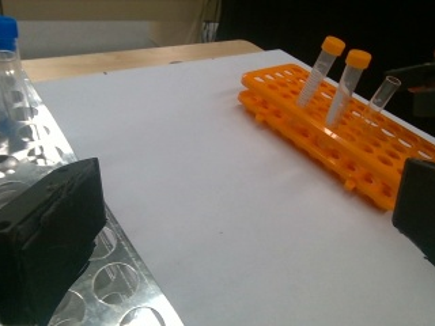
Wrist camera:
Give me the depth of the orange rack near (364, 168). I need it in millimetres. ~305 mm
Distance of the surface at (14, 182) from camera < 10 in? Yes
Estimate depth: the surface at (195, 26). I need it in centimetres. ~180.7 cm
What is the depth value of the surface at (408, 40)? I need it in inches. ~37.8 in
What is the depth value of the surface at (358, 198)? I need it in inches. ~12.8 in
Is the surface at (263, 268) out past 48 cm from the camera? No
